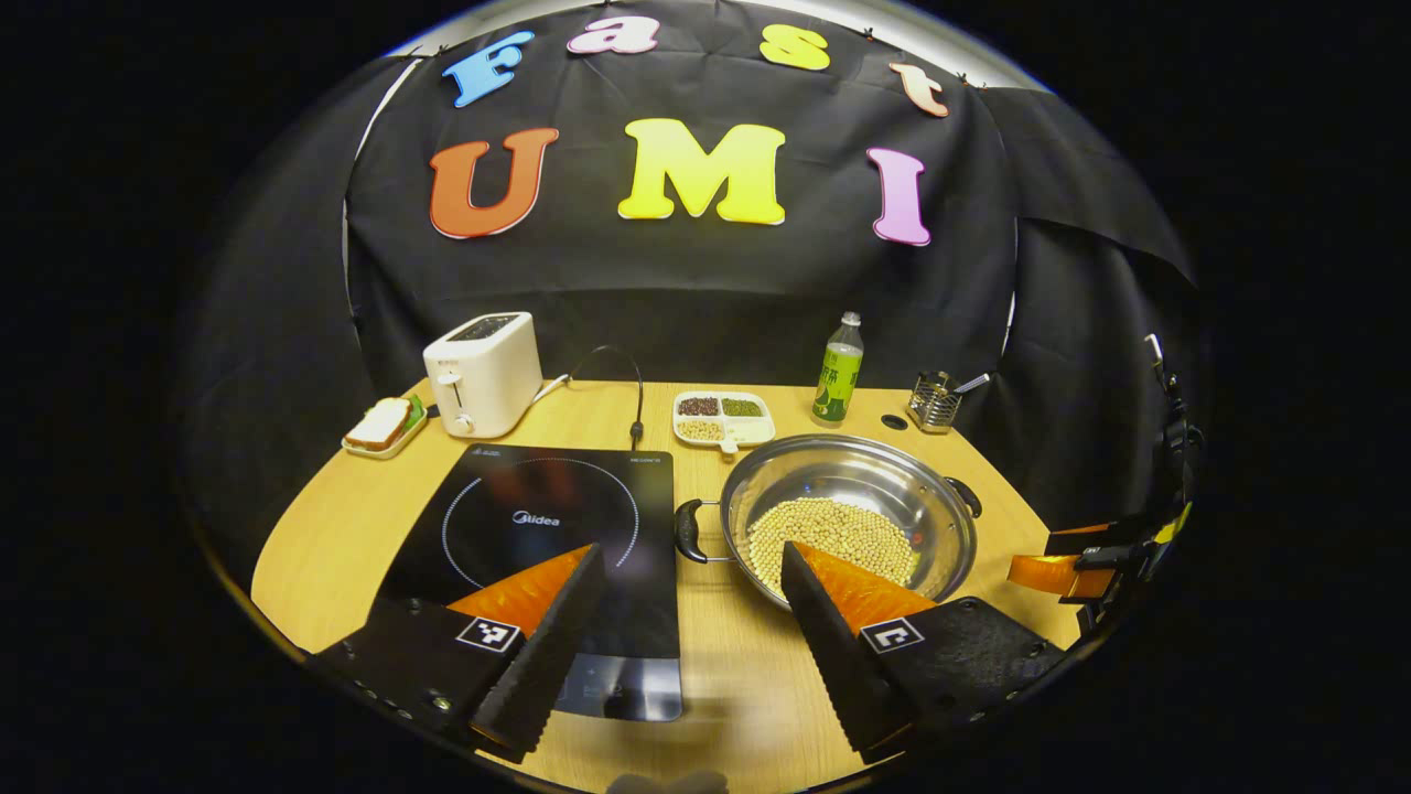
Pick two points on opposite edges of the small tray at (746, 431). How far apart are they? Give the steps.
Physical size ≈ 15.2 cm
Edges: (673, 420), (773, 424)
Apparent size = √((773 − 673)² + (424 − 420)²) = 100 px
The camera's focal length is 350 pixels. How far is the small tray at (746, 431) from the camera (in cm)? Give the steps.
Depth = focal length × physical size / apparent size = 350 × 15.2 / 100 = 53.2 cm
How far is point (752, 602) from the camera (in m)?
0.26
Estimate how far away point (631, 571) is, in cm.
24.4
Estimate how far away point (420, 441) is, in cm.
42.0
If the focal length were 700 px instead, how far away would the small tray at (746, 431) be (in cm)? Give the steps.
Depth = focal length × physical size / apparent size = 700 × 15.2 / 100 = 106.4 cm
